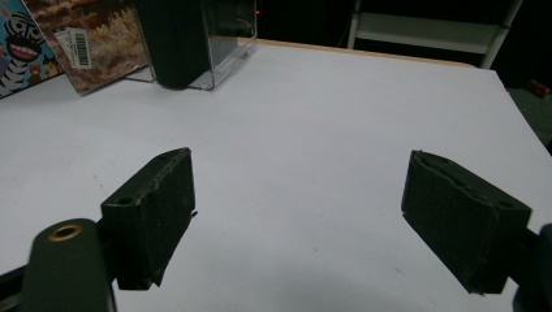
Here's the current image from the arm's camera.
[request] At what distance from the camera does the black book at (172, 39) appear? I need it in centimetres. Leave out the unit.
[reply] 29.0
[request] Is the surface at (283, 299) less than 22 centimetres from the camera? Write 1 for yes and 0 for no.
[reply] 1
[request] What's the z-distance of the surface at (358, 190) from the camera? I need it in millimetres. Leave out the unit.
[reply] 206
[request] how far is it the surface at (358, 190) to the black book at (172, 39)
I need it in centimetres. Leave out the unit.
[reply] 23.6
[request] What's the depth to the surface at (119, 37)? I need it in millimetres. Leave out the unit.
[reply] 335
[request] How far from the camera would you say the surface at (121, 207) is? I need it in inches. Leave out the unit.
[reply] 2.6
